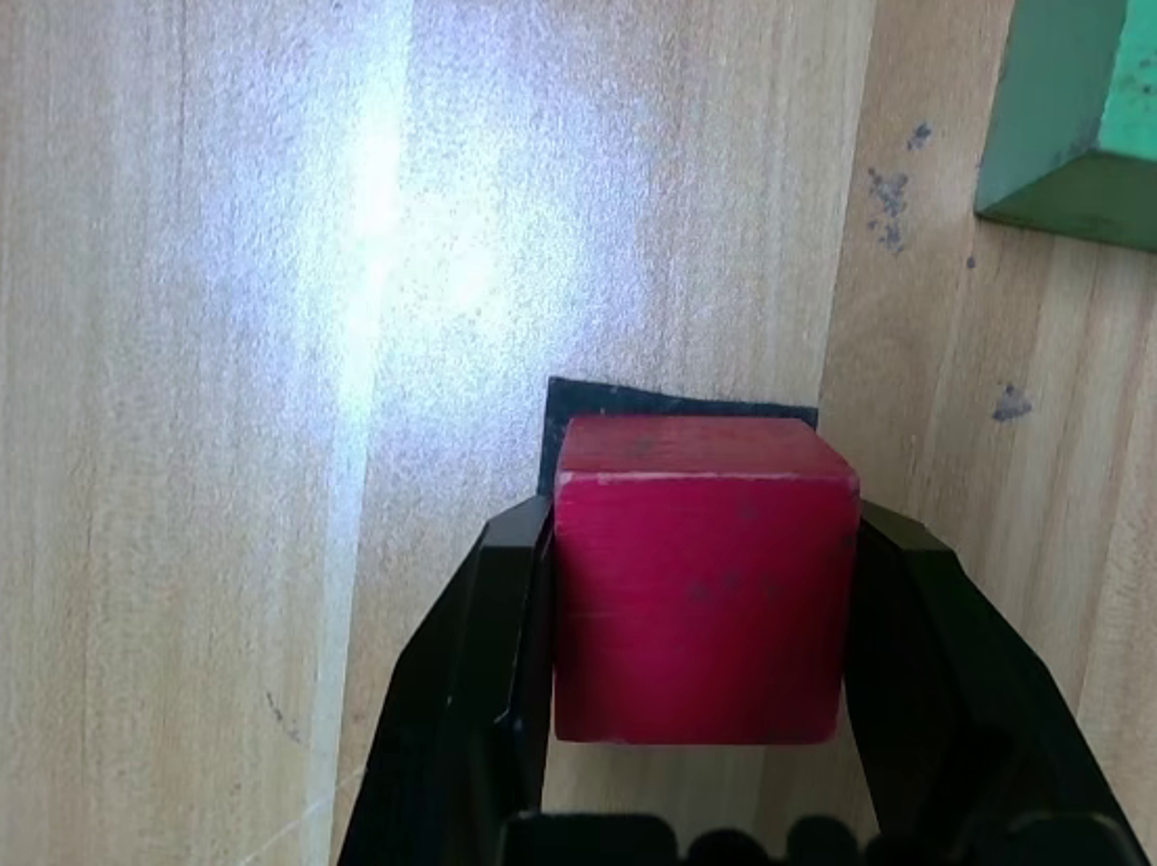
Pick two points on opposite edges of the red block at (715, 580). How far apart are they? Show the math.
Actual size: about 3.7 cm
Edges: (556, 578), (851, 582)
Apparent size = sqrt((851 - 556)^2 + (582 - 578)^2) = 295 px
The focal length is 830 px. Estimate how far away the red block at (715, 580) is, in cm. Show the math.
Distance = focal length * actual size / apparent size = 830 * 3.7 / 295 = 10.4 cm
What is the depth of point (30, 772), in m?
0.143
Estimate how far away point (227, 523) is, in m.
0.138
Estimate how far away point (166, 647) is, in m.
0.140
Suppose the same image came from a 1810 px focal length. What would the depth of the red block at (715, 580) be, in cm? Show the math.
Distance = focal length * actual size / apparent size = 1810 * 3.7 / 295 = 22.7 cm
